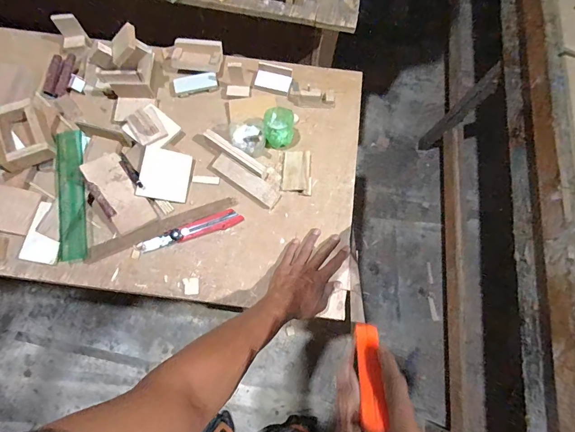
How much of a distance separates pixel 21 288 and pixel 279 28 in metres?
1.342

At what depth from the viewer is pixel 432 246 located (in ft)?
4.663

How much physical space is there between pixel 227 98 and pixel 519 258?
791 millimetres

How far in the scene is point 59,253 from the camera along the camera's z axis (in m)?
0.597

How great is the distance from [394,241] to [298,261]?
0.938m

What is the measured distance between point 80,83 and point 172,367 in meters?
0.634

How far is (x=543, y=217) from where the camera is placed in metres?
0.768

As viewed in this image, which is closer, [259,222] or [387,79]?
[259,222]

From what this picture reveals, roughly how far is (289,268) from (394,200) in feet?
3.268

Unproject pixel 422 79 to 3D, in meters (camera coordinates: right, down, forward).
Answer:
(0.648, -0.652, 1.653)

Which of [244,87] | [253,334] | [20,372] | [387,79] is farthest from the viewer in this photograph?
[387,79]

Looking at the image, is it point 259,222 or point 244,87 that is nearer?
point 259,222

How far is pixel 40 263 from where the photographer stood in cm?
59.9

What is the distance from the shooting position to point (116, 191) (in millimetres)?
615

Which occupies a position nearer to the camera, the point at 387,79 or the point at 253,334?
the point at 253,334

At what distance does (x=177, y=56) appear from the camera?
711 millimetres

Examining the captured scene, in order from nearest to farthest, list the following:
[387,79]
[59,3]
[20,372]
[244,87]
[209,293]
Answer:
1. [209,293]
2. [244,87]
3. [59,3]
4. [20,372]
5. [387,79]

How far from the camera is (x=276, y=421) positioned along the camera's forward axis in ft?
4.060

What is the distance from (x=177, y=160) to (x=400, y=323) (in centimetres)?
110.9

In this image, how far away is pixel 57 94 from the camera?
689mm

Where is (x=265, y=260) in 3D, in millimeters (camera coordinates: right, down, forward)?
(-40, 80, 621)

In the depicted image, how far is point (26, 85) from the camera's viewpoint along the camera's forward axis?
715mm

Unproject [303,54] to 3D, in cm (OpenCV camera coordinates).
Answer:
(4.2, -43.2, 92.3)
